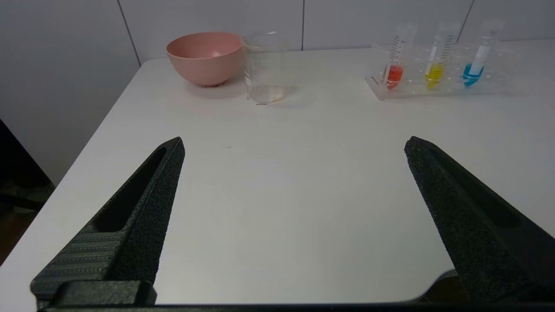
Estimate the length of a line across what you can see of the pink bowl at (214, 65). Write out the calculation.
Real size ≈ 12.9 cm
Edges: (170, 60), (242, 58)
Size in the image = √((242 - 170)² + (60 - 58)²) = 72 px
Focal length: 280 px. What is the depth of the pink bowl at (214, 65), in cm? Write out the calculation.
Depth = focal length × real size / size in the image = 280 × 12.9 / 72 = 50.2 cm
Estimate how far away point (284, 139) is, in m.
0.425
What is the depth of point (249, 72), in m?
0.522
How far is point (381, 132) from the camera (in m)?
0.432
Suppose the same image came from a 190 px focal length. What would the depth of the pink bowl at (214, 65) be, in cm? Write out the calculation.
Depth = focal length × real size / size in the image = 190 × 12.9 / 72 = 34.0 cm
